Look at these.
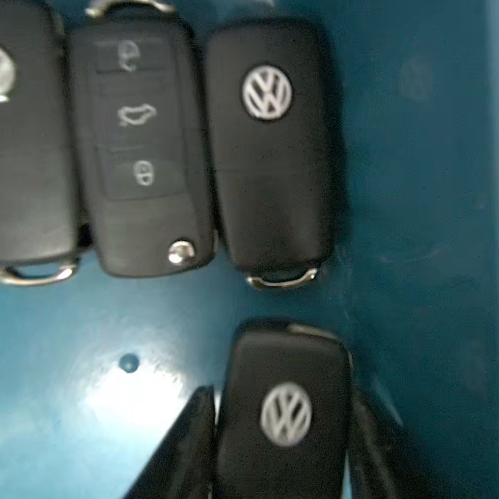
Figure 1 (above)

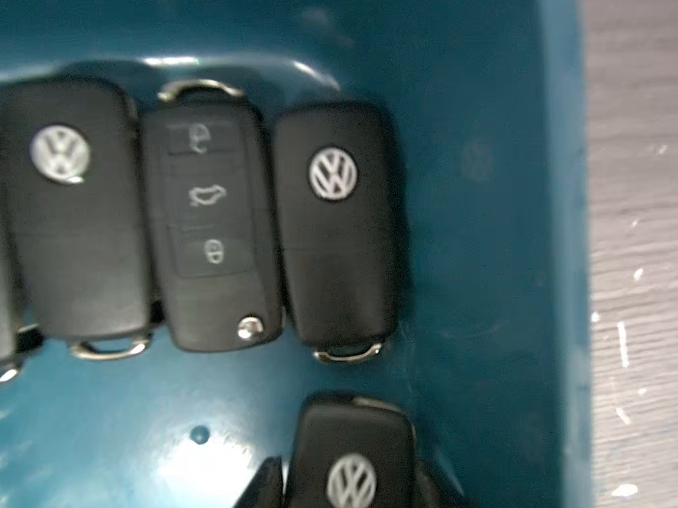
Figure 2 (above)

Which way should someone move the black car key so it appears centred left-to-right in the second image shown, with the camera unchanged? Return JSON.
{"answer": "right"}
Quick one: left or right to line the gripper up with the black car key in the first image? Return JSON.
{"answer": "left"}
